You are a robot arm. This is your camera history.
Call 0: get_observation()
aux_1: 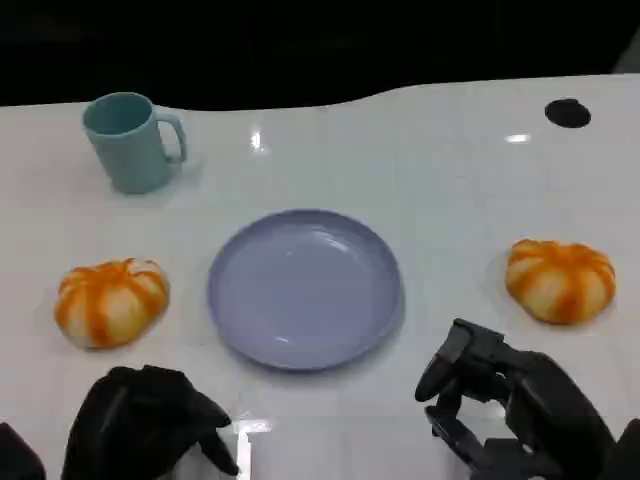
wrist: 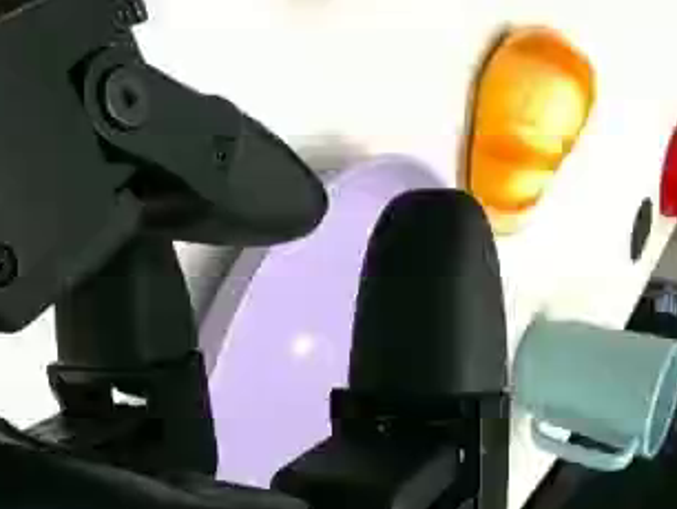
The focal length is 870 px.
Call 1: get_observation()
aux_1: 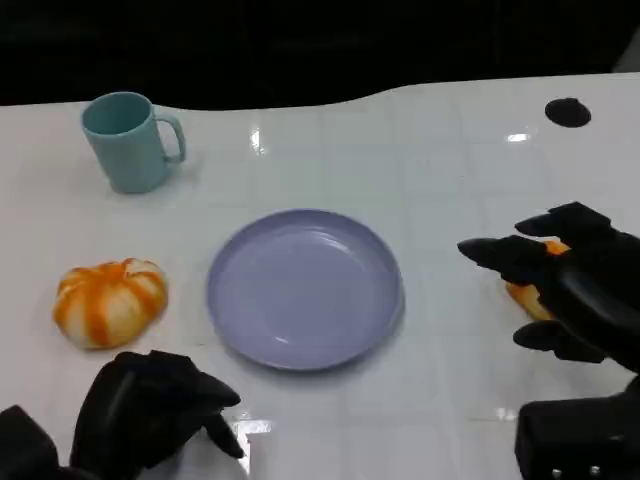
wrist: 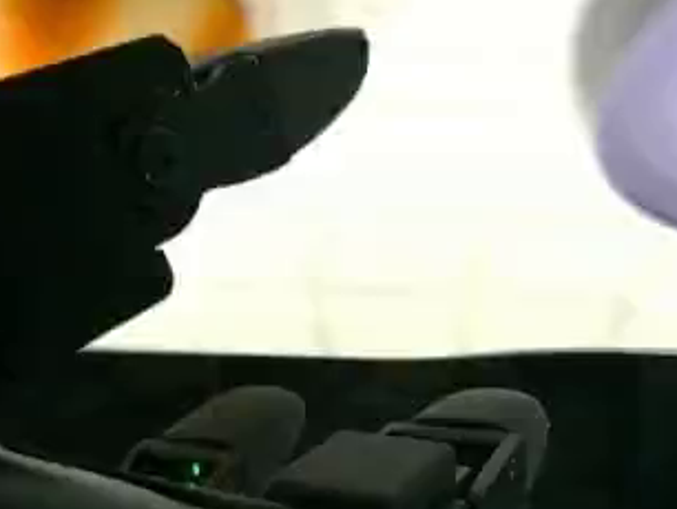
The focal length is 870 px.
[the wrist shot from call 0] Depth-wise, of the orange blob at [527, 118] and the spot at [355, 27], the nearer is the spot at [355, 27].
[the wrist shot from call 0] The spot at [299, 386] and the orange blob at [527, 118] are 19cm apart.
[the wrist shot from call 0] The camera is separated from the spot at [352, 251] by 35cm.
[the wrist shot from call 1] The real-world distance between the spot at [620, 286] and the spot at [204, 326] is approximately 23cm.
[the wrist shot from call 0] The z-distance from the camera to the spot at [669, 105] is 77cm.
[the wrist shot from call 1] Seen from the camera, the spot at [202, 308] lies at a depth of 47cm.
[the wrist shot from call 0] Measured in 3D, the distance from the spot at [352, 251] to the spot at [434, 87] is 11cm.
